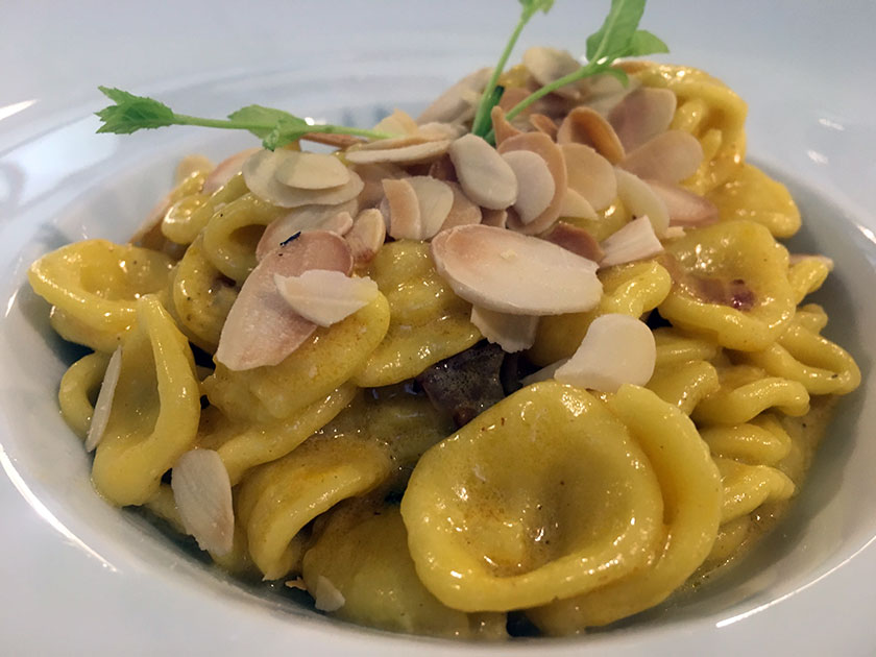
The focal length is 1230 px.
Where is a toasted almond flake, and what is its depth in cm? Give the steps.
Pixel: (515, 271)
Edges: (432, 250), (601, 292)
Span in the image = sqrt((601 - 432)^2 + (292 - 250)^2) = 174 px
Physical span: about 2.0 cm
Depth = focal length * physical span / span in the image = 1230 * 2.0 / 174 = 14.1 cm
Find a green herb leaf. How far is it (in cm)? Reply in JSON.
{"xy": [132, 113], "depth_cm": 14.7}
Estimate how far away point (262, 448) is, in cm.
13.5
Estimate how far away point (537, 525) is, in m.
0.131
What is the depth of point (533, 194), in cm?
14.6
